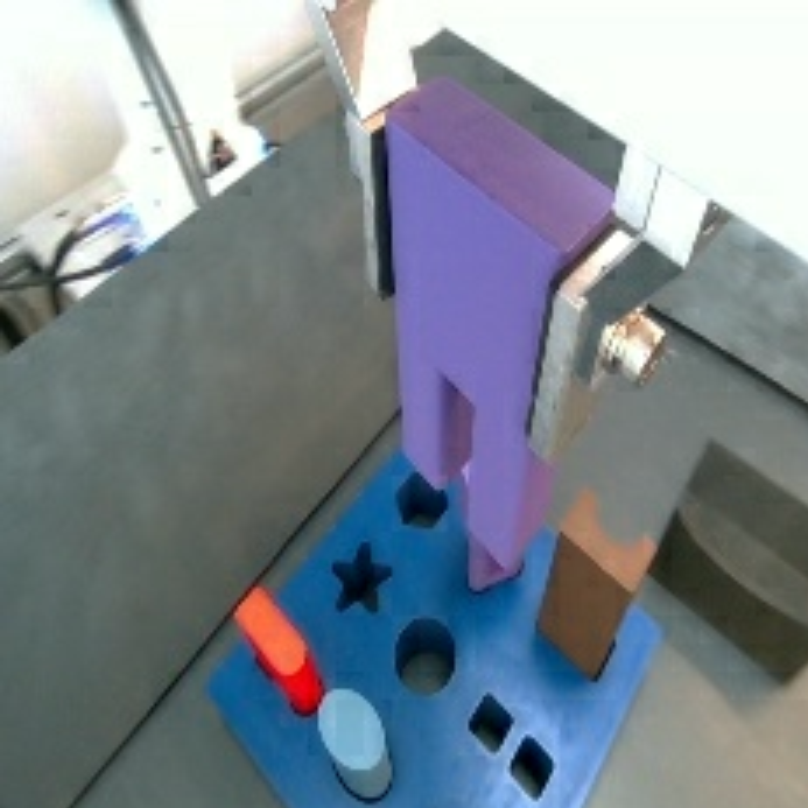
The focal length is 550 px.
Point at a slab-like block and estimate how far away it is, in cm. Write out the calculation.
Pixel: (592, 585)
Endpoints: (553, 568), (627, 601)
Apparent size = sqrt((627 - 553)^2 + (601 - 568)^2) = 81 px
Real size: about 4.6 cm
Depth = focal length * real size / apparent size = 550 * 4.6 / 81 = 31.2 cm
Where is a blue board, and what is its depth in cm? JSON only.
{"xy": [540, 722], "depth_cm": 35.9}
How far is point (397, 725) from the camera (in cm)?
35.8
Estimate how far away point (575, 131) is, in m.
0.640
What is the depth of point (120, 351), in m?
0.399
